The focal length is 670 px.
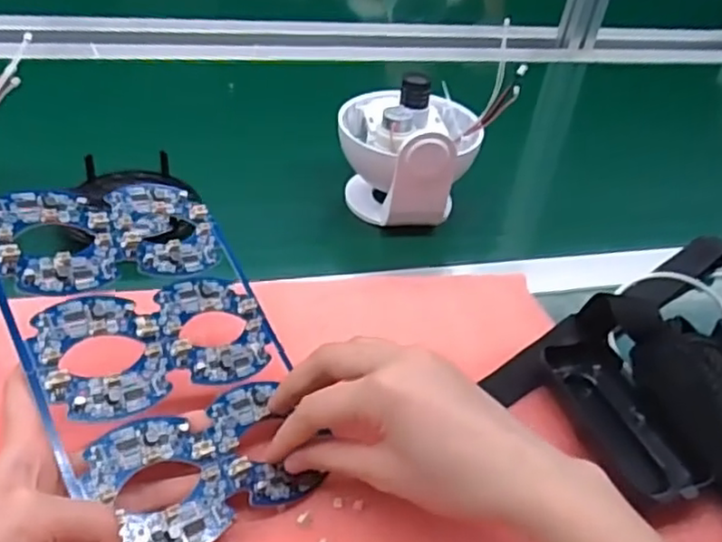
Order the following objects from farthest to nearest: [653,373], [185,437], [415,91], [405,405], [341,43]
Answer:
[341,43] > [415,91] > [653,373] > [185,437] > [405,405]

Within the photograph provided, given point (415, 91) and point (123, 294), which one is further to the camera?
point (415, 91)

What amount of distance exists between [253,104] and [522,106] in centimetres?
49.7

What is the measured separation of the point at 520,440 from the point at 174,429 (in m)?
0.166

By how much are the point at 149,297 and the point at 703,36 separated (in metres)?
1.097

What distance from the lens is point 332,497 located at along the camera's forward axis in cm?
34.8

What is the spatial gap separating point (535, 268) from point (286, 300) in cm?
27.4

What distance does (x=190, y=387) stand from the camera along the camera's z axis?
1.150ft

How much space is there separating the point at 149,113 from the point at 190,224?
15.56 inches

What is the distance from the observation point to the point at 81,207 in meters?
0.373

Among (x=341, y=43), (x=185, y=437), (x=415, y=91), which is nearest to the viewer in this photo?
(x=185, y=437)

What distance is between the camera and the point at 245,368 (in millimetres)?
376

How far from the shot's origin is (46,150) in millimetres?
742

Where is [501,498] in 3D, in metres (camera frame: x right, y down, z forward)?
(0.060, 0.097, 0.289)

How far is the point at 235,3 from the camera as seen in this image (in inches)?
52.32

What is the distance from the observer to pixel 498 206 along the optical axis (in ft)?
3.790

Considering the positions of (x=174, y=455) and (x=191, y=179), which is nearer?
(x=174, y=455)

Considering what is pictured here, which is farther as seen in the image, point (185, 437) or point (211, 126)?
point (211, 126)

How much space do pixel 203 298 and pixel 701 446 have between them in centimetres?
28.9

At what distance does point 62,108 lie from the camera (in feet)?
2.400

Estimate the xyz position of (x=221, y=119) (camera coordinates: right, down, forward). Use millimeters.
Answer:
(-158, -171, 757)

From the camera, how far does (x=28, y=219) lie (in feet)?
1.148

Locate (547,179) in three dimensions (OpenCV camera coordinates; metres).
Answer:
(0.306, -0.151, 1.103)
